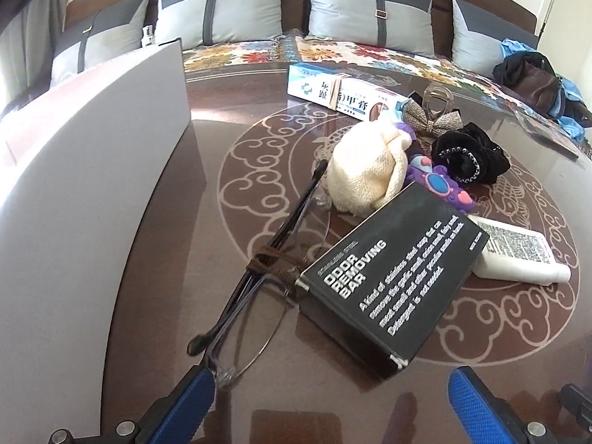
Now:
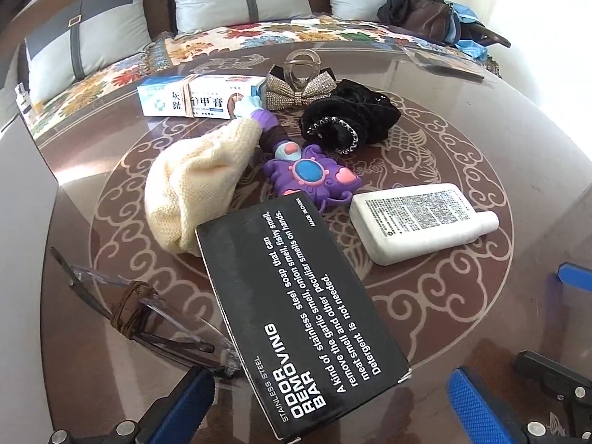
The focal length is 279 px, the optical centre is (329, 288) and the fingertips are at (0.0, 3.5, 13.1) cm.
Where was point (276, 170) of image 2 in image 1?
[413, 174]
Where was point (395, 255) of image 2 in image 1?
[491, 269]
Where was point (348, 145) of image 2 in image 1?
[469, 175]
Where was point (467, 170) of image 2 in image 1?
[552, 230]
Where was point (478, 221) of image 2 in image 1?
[556, 268]
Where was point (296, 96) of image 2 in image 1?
[428, 124]
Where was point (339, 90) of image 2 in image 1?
[465, 130]
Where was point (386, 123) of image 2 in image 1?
[499, 169]
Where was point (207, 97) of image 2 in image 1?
[354, 97]
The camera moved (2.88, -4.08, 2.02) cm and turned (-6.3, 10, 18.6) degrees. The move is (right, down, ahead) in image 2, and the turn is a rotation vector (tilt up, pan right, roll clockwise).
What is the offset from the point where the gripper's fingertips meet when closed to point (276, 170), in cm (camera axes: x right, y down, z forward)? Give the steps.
Match in image 1: (413, 174)
Lens distortion: too large to triangulate
Depth ≈ 16.3 cm
Right of the camera ≈ -3.3 cm
Down from the camera ≈ -7.5 cm
Offset = (right, down, depth) - fingertips = (-3.3, -7.5, 16.3) - (0.0, 3.5, 13.1) = (-3.3, -11.0, 3.2) cm
Between the fingers? no
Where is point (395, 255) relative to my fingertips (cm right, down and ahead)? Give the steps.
Match in image 1: (491, 269)
Lens distortion: too large to triangulate
Depth ≈ 15.3 cm
Right of the camera = (x - centre x) × depth / focal length = (395 - 329) × 15.3 / 279 = 3.6 cm
Down from the camera = (y - centre y) × depth / focal length = (255 - 288) × 15.3 / 279 = -1.8 cm
Offset = (right, down, depth) - fingertips = (3.6, -1.8, 15.3) - (0.0, 3.5, 13.1) = (3.6, -5.3, 2.2) cm
Between the fingers? no
